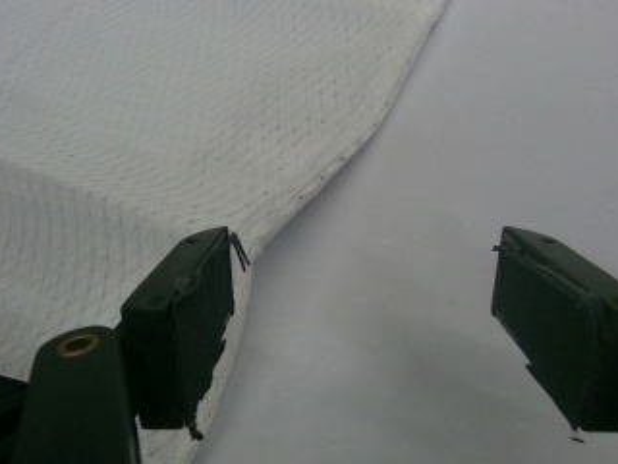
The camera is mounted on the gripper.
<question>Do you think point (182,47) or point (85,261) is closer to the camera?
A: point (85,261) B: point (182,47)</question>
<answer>A</answer>
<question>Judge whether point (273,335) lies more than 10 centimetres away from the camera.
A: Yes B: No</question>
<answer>A</answer>
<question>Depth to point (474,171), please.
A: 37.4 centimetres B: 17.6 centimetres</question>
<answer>B</answer>
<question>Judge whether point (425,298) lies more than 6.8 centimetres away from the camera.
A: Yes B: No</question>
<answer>A</answer>
